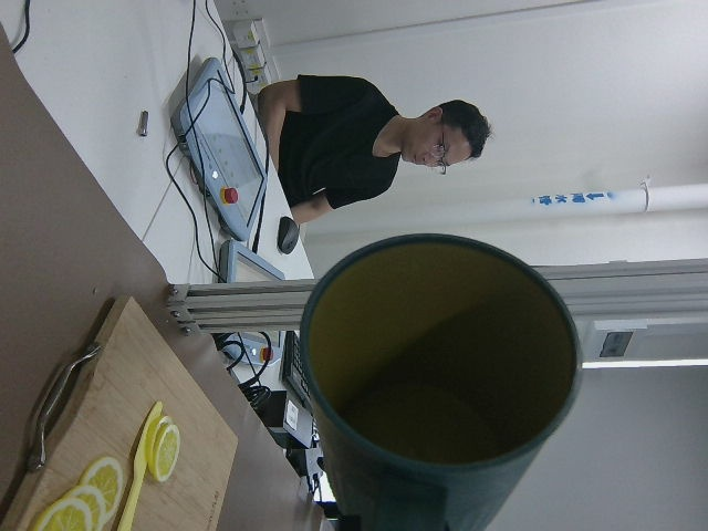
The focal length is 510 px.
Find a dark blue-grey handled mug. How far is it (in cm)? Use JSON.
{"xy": [485, 323], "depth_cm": 16.9}
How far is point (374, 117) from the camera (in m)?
1.644
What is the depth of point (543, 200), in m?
2.536
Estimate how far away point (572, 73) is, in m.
2.379
